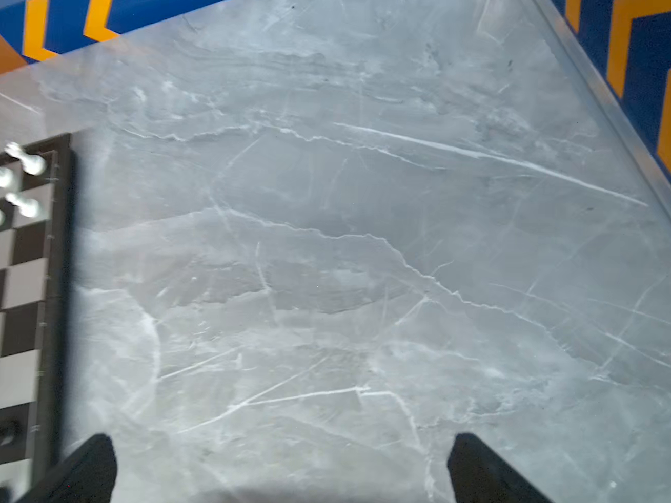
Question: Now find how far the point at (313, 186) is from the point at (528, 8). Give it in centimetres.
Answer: It comes to 25.3 cm.

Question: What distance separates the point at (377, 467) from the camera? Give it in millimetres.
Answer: 224 mm.

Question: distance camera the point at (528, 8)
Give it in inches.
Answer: Maybe 13.7 in.

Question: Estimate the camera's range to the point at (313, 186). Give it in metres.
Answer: Roughly 0.294 m from the viewpoint.

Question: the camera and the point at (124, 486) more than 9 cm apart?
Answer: Yes.

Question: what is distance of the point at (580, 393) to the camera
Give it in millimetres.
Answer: Roughly 238 mm.

